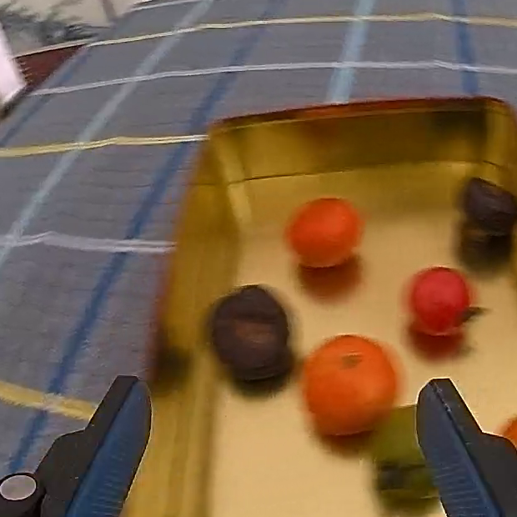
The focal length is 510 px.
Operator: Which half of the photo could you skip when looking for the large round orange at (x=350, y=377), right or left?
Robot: Left
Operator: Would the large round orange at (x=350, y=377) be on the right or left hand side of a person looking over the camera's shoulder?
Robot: Right
